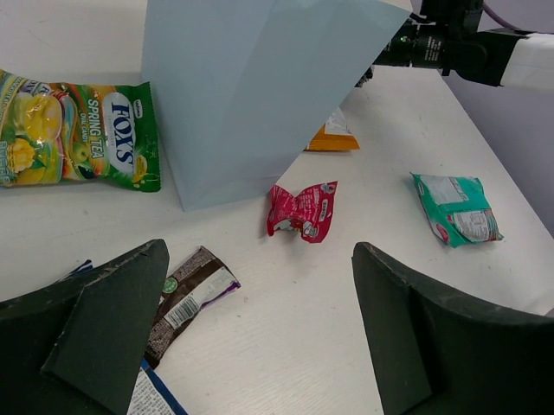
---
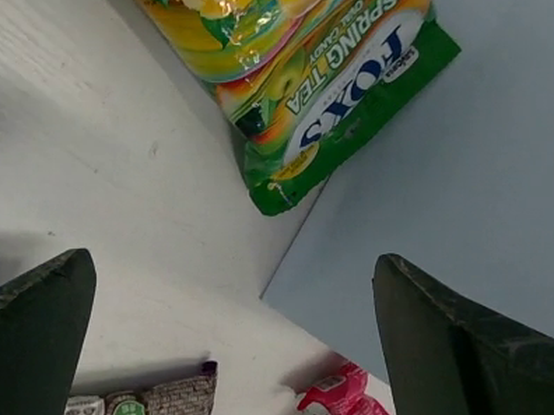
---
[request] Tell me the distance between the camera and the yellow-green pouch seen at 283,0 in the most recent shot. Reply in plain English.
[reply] The yellow-green pouch seen at 283,0 in the most recent shot has a depth from the camera of 7.4 inches.
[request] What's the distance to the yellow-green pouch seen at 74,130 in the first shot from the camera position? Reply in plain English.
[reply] From where the picture was taken, the yellow-green pouch seen at 74,130 in the first shot is about 13.4 inches away.
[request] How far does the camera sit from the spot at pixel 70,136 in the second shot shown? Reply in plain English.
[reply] The depth at the spot at pixel 70,136 in the second shot shown is 7.7 inches.
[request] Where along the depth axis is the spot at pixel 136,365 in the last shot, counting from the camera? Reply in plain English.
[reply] From the look of it, the spot at pixel 136,365 in the last shot is 10.0 inches from the camera.
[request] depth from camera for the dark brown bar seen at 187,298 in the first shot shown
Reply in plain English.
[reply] Measured from the camera, the dark brown bar seen at 187,298 in the first shot shown is 12.8 inches away.
